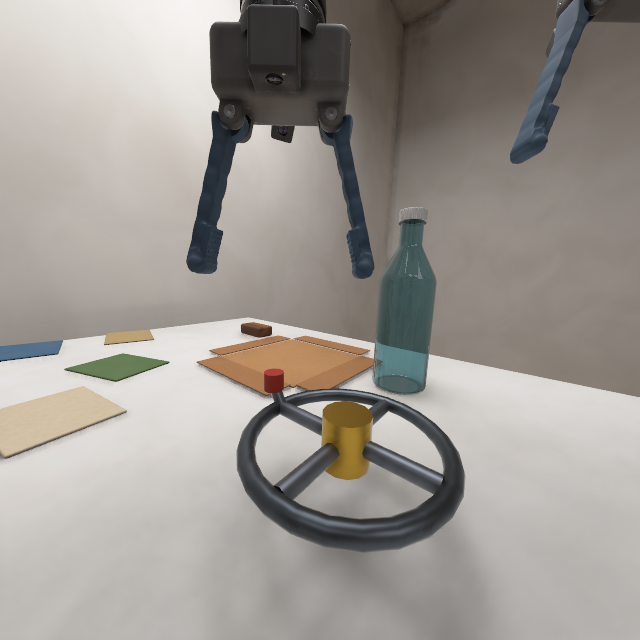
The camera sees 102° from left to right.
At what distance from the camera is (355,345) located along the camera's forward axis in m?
0.68

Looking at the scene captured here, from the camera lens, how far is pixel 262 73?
0.16 meters

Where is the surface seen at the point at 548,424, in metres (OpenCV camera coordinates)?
(0.293, 0.134, 0.327)

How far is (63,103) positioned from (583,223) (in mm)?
2547

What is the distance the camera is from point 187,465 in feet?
0.78

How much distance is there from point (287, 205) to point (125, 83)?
0.74 m

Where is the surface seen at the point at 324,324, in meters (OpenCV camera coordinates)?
(0.032, 0.032, 1.811)

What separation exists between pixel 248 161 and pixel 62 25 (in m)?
0.62

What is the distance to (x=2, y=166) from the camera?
0.65 metres

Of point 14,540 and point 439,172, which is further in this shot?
point 439,172

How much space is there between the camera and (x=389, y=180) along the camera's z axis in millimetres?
2292

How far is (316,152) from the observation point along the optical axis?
1.52 meters

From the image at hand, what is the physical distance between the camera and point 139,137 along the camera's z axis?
85.8cm

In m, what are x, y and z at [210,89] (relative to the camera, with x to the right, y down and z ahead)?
(-0.434, -0.913, 1.013)

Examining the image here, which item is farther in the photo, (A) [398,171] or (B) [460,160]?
(A) [398,171]

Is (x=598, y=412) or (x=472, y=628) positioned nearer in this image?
(x=472, y=628)

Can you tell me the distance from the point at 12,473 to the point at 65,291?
30.33 inches

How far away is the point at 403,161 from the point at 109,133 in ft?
7.12

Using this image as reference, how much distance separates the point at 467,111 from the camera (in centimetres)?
192.3

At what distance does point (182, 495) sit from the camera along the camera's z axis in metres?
0.21

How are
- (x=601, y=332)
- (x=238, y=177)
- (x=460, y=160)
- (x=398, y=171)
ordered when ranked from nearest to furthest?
(x=238, y=177) < (x=601, y=332) < (x=460, y=160) < (x=398, y=171)

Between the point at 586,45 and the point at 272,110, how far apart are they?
8.411 ft

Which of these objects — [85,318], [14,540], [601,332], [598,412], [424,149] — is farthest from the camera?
[424,149]
